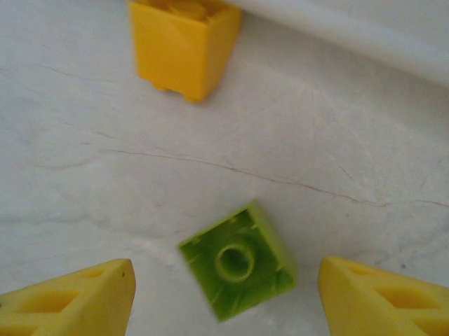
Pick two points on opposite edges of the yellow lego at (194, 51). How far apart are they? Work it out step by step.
True size ≈ 3.9 cm
Opposite edges: (135, 51), (232, 51)
Apparent size = 232 - 135 = 97 px
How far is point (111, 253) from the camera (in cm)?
13.5
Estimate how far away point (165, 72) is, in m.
0.107
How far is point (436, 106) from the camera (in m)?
0.100
